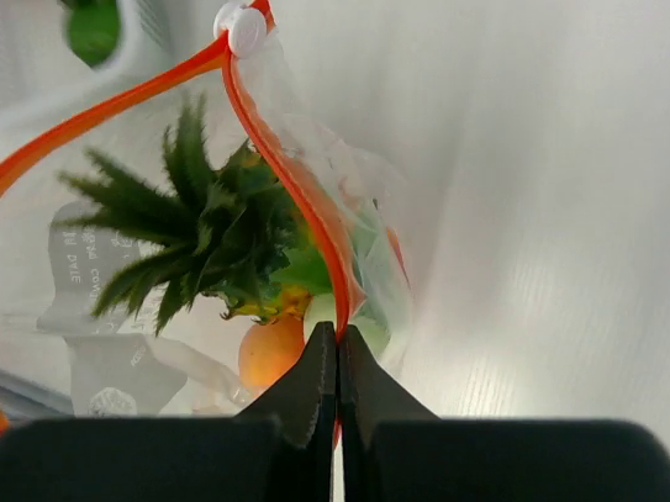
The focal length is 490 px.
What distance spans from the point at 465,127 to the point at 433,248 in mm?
106

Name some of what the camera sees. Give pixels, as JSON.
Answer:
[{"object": "white slider", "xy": [239, 26]}, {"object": "orange fruit", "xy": [270, 353]}]

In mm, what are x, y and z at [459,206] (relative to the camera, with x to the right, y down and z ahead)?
(107, -38, 415)

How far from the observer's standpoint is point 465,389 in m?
0.414

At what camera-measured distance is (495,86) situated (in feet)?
1.330

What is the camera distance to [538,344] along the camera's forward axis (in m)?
0.395

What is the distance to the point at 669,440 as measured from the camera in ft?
1.197

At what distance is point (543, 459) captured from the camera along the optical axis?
0.104 ft

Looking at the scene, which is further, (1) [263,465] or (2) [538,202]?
(2) [538,202]

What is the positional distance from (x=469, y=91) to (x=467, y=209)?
0.099 metres

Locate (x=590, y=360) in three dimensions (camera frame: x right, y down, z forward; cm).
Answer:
(20.7, 8.9, 38.3)

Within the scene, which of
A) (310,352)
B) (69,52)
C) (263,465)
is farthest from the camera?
(69,52)

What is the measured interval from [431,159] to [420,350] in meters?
0.168

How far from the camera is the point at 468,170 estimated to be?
41.3 centimetres

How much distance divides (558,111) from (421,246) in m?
0.155

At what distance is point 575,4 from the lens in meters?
0.386

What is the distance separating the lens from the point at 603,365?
0.379 metres

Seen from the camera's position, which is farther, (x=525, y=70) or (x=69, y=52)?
(x=69, y=52)
